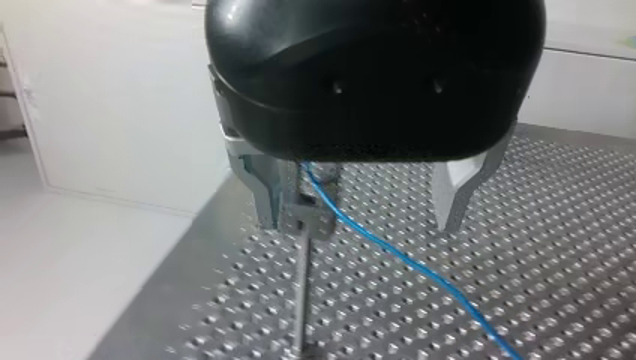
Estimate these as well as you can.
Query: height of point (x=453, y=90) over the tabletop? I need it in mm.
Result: Relative to the tabletop, the height of point (x=453, y=90) is 233 millimetres.
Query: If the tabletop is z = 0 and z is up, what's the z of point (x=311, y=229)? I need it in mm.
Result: Relative to the tabletop, the height of point (x=311, y=229) is 110 millimetres.
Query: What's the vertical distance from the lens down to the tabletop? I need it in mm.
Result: The lens's height over the tabletop is 258 millimetres.
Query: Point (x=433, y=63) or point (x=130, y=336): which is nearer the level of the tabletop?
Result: The one that's lower is point (x=130, y=336).
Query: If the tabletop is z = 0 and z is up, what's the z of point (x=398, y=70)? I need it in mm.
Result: Relative to the tabletop, the height of point (x=398, y=70) is 236 millimetres.
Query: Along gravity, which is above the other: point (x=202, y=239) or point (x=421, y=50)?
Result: The one that's higher is point (x=421, y=50).
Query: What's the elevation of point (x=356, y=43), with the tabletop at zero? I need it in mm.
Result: Point (x=356, y=43) is 241 millimetres above the tabletop.
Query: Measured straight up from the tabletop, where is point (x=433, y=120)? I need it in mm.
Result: Relative to the tabletop, the height of point (x=433, y=120) is 227 millimetres.
